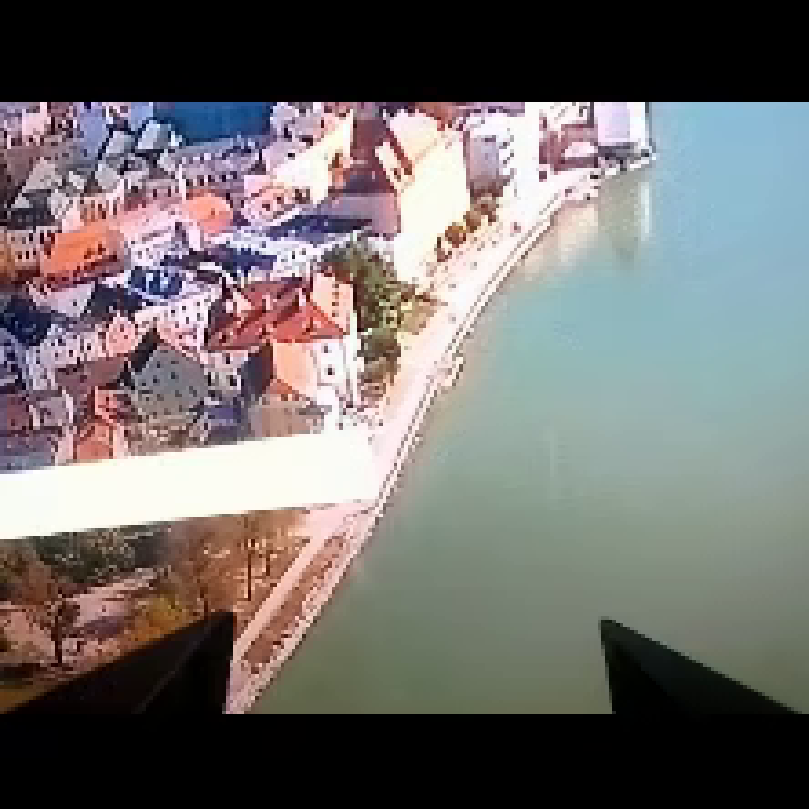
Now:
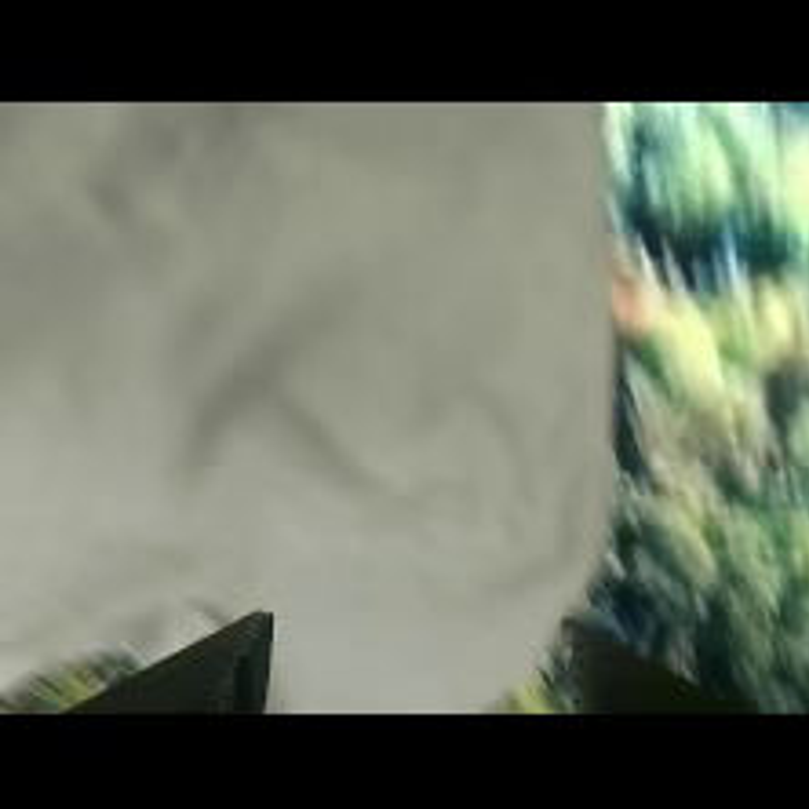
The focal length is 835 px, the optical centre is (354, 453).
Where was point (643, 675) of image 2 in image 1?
on the gripper
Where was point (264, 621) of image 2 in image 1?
on the gripper
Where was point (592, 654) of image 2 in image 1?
on the gripper
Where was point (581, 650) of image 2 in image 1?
on the gripper
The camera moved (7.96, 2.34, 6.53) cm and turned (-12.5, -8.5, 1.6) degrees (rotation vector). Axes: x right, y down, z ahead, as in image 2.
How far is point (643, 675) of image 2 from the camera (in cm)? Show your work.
Match in image 1: it moves with the camera, so can't triangulate
Estimated depth ≈ 14.8 cm
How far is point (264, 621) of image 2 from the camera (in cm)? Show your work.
Match in image 1: it moves with the camera, so can't triangulate
Estimated depth ≈ 18.7 cm
